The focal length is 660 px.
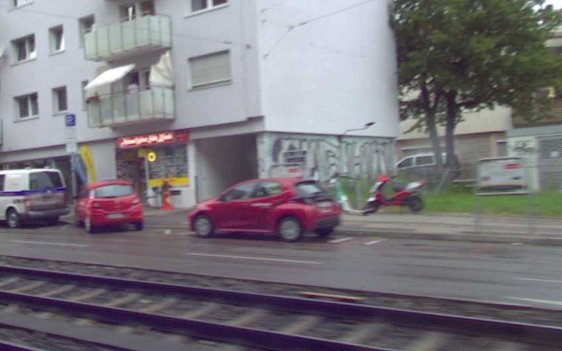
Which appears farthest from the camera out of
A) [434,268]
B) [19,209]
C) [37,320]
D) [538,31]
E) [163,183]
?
[538,31]

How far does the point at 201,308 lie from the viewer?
31.0 ft

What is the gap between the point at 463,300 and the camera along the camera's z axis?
10.6 m

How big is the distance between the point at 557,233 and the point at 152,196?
14.4 metres

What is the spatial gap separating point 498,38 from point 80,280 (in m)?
24.2

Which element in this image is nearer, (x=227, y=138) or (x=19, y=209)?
(x=19, y=209)

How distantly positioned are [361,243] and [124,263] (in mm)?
6182

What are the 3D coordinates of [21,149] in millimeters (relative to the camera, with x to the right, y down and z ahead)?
(-12487, -1264, 30548)

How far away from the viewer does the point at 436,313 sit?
9.59 metres

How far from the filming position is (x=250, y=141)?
78.5 ft

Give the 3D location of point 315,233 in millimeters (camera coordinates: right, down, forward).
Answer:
(738, 1283, 15583)

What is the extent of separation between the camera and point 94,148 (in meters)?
27.8

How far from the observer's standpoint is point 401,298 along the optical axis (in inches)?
424

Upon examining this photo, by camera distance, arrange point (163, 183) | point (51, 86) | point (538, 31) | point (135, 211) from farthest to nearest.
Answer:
1. point (538, 31)
2. point (51, 86)
3. point (163, 183)
4. point (135, 211)

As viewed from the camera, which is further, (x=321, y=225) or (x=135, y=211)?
(x=135, y=211)

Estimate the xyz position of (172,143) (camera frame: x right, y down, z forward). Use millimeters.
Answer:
(-4179, -1205, 25464)

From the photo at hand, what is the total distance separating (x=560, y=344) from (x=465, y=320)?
197 cm

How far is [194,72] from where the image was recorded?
24.9 m

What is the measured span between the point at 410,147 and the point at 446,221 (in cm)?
2836

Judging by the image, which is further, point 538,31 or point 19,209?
point 538,31

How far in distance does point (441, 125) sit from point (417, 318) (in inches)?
1248

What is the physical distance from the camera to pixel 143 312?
965 cm

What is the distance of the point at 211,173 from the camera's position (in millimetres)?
26281
